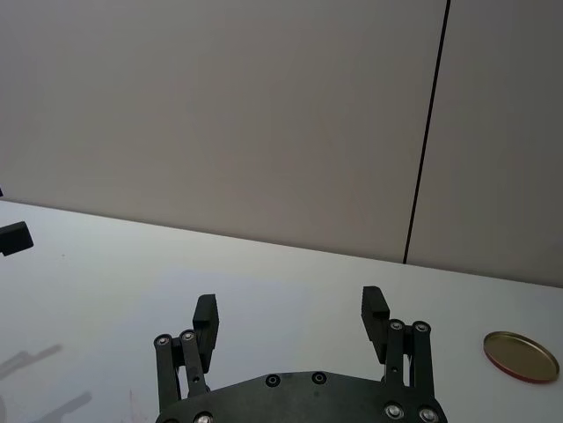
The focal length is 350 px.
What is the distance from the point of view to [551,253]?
46.8cm

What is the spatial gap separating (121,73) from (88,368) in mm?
423

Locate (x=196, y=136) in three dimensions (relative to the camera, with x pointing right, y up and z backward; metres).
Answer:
(-0.130, 0.119, -0.544)

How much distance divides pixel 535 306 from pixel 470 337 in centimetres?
12.0

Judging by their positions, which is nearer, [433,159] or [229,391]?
[229,391]

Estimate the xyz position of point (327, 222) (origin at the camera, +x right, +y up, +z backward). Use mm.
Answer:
(75, -17, -542)

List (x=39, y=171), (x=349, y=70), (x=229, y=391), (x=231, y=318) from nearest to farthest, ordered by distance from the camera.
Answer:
(x=229, y=391) < (x=231, y=318) < (x=349, y=70) < (x=39, y=171)

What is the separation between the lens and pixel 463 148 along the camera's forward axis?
0.447 metres

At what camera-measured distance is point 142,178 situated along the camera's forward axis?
1.975 ft

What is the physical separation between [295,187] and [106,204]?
1.192 ft

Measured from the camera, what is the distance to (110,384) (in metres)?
0.322

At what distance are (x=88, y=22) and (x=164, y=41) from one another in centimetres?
12.8

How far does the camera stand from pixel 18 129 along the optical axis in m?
0.631

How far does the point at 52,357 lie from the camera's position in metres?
0.348

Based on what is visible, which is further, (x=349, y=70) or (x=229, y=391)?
(x=349, y=70)

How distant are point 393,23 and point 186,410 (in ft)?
1.499

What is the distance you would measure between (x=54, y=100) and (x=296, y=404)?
0.672 m

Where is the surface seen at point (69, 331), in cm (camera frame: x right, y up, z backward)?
(-23.3, -13.3, -38.1)

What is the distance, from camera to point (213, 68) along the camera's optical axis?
19.47 inches

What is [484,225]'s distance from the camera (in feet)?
1.569

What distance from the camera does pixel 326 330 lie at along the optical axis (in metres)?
0.401

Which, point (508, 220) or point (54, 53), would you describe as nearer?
point (508, 220)

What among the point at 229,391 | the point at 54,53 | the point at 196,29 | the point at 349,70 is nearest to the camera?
the point at 229,391
